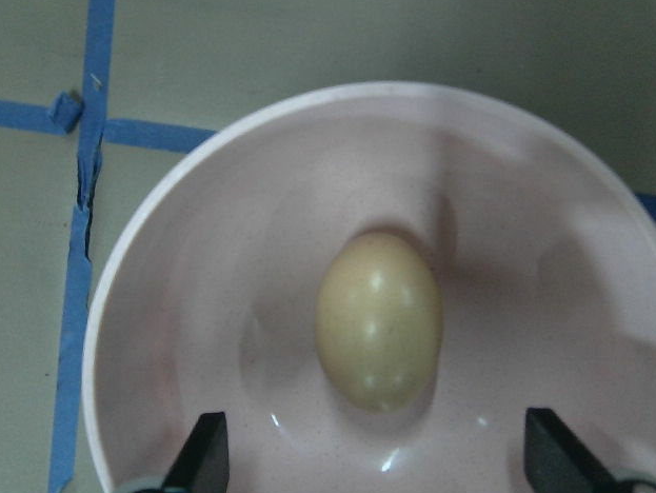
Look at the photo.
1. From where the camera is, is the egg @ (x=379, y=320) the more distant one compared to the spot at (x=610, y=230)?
Yes
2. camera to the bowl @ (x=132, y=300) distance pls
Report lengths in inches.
5.1 inches
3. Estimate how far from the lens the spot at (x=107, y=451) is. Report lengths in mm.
122 millimetres
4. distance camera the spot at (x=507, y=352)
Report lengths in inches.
6.7 inches
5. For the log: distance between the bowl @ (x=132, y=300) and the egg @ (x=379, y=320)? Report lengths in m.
0.072 metres
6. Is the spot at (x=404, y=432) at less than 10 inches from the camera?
Yes
